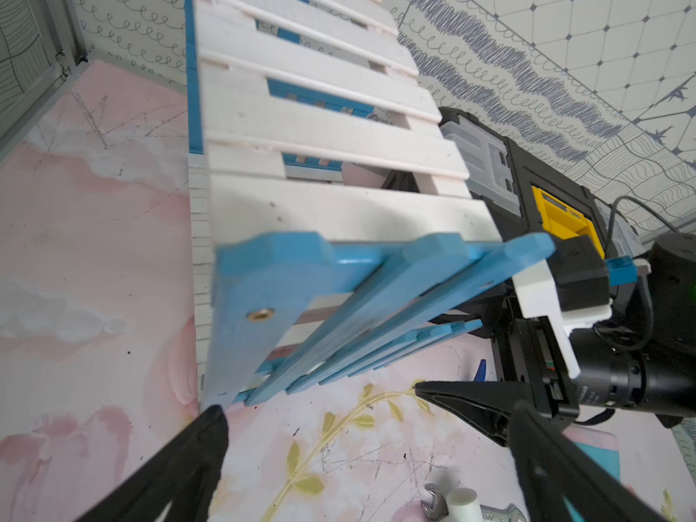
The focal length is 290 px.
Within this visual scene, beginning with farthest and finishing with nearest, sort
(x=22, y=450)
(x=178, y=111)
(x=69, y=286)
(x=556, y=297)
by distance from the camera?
(x=178, y=111)
(x=69, y=286)
(x=22, y=450)
(x=556, y=297)

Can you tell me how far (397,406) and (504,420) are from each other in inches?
6.30

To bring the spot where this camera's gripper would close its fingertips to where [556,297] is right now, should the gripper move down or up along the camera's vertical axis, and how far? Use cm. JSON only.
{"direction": "up", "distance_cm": 3.0}

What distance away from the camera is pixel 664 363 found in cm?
19.2

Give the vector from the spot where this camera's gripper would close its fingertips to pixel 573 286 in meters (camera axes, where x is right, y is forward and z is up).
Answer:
(0.114, 0.053, 0.036)

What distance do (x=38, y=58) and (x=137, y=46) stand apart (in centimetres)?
11.4

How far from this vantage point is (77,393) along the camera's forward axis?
0.854 feet

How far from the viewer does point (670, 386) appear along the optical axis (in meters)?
0.190

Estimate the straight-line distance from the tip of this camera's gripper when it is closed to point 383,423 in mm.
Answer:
271

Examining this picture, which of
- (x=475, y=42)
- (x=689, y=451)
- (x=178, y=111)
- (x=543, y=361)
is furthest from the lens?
(x=689, y=451)

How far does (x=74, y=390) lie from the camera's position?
0.260 m

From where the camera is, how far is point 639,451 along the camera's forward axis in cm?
49.7

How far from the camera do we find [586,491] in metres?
0.061

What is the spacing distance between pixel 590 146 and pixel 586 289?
0.508 m

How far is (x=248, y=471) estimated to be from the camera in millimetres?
274

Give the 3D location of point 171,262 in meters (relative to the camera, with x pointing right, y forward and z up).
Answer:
(-0.191, 0.333, -0.001)

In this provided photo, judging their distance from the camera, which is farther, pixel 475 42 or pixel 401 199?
pixel 475 42

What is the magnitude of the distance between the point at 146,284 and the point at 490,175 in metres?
0.390

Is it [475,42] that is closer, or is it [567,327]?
[567,327]

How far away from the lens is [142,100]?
0.409 metres

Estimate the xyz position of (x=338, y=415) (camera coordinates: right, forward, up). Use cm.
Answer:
(-0.9, 32.0, -15.5)

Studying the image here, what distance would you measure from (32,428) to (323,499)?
23.9cm

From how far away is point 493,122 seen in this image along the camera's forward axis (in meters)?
0.468

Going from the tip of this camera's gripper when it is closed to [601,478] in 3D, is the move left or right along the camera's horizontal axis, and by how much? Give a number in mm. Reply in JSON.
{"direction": "right", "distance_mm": 49}

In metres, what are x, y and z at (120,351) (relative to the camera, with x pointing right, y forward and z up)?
(-0.205, 0.282, -0.077)

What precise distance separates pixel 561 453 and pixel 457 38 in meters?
0.455

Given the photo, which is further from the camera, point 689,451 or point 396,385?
point 689,451
